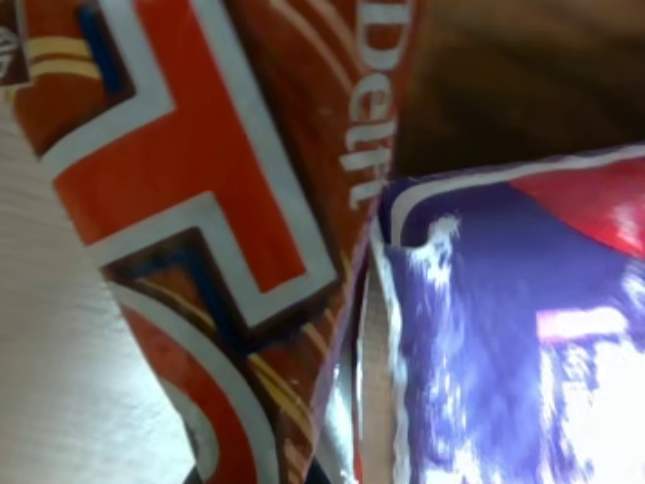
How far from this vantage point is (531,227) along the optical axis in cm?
12.6

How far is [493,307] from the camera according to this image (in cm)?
12.8

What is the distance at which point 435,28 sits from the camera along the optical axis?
0.158 meters

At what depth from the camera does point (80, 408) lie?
0.644 ft

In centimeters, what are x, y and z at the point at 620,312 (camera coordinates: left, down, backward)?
(-6.2, 1.5, -13.2)

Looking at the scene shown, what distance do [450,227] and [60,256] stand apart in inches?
4.58

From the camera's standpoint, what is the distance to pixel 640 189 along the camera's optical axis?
0.414 feet

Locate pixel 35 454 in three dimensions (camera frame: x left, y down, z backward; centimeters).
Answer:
(10.6, 7.8, -20.3)

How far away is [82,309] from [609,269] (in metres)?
0.146

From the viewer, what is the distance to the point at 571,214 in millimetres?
126

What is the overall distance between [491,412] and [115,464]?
0.143 metres

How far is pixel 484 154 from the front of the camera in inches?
6.84

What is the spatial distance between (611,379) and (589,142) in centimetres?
7.1

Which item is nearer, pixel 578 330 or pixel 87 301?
pixel 578 330

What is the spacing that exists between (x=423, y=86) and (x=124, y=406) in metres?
0.142

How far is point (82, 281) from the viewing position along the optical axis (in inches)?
6.94

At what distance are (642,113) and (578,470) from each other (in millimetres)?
98

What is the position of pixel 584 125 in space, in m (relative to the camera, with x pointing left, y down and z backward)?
(-0.072, -0.032, -0.173)

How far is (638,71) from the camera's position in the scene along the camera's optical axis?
0.554ft

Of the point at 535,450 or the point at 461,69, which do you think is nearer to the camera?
the point at 535,450
